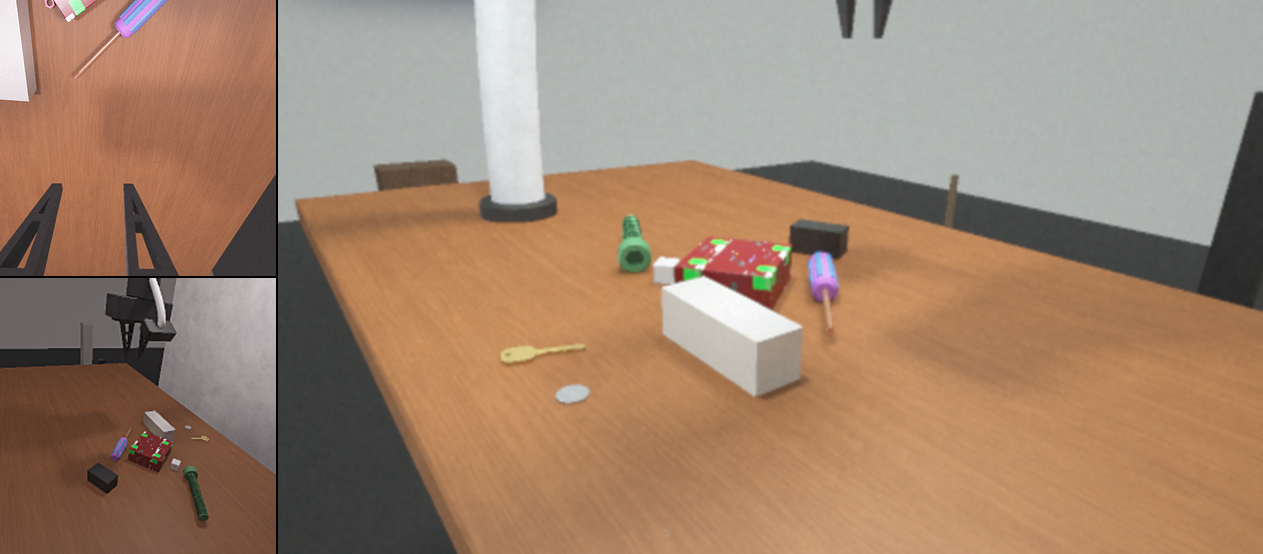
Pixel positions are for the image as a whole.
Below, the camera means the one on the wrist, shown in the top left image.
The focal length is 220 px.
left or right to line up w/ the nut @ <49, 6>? Left.
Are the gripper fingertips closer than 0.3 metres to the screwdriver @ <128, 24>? Yep.
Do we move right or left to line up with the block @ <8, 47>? Left.
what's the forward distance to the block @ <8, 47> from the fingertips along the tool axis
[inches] About 6.7 inches.
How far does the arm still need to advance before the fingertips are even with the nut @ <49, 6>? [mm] About 203 millimetres.
